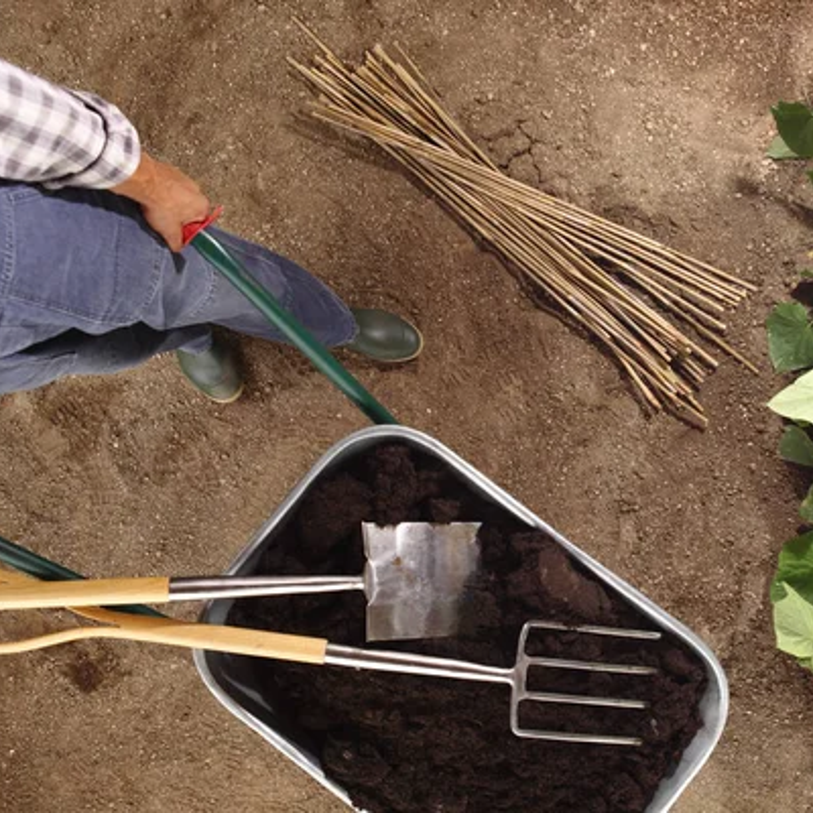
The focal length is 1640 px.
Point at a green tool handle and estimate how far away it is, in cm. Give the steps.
Pixel: (291, 328)
Opposite edges: (196, 234), (393, 423)
Size in the image = √((393 − 196)² + (423 − 234)²) = 273 px
Real size ≈ 42.2 cm
Depth = focal length × real size ÷ size in the image = 1640 × 42.2 ÷ 273 = 253.5 cm
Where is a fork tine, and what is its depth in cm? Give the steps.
Pixel: (580, 667)
Opposite edges: (513, 694), (657, 669)
Size in the image = √((657 − 513)² + (694 − 669)²) = 146 px
Real size ≈ 22.8 cm
Depth = focal length × real size ÷ size in the image = 1640 × 22.8 ÷ 146 = 256.1 cm
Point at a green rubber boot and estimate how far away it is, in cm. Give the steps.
Pixel: (385, 336)
Opposite edges: (356, 322), (421, 350)
Size in the image = √((421 − 356)² + (350 − 322)²) = 71 px
Real size ≈ 13.9 cm
Depth = focal length × real size ÷ size in the image = 1640 × 13.9 ÷ 71 = 321.1 cm
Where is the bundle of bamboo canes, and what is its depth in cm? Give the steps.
Pixel: (543, 234)
Opposite edges: (303, 27), (755, 368)
Size in the image = √((755 − 303)² + (368 − 27)²) = 566 px
Real size ≈ 112.1 cm
Depth = focal length × real size ÷ size in the image = 1640 × 112.1 ÷ 566 = 324.8 cm
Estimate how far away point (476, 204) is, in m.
3.252
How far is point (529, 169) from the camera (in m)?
3.293
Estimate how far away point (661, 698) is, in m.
2.614
